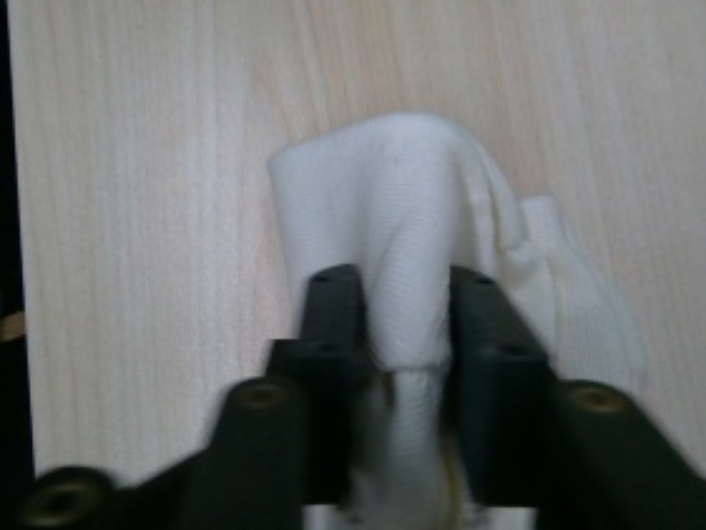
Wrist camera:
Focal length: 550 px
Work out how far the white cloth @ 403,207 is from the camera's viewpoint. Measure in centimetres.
9 cm
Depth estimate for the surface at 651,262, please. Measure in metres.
0.13 m
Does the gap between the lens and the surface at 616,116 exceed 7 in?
no
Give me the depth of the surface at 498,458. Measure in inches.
3 in
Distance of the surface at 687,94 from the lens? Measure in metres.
0.13 m
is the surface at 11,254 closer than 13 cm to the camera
no
